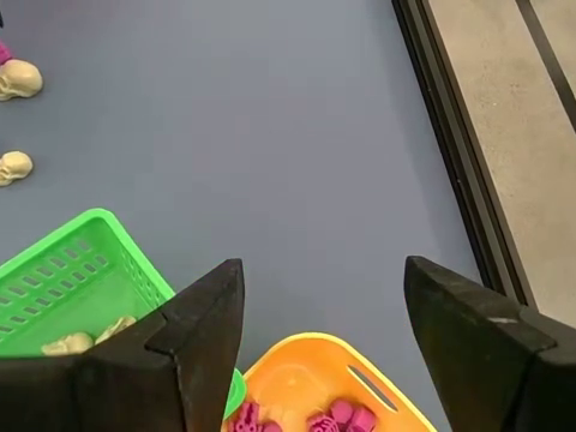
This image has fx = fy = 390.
Quick check: fingertips to the cream skull at pixel (17, 79), along the approach axis, how far? Answer: Around 0.157 metres
Fingertips: closer than 0.3 metres to the green tray at pixel (81, 281)? Yes or no? Answer: Yes
What's the lateral misalignment of the cream skull at pixel (17, 79) relative to the jaws? Answer: 0.176 metres to the left
Which way in the onboard image, up or down, gets the tool pointing at the cream skull at pixel (17, 79)? Answer: Up
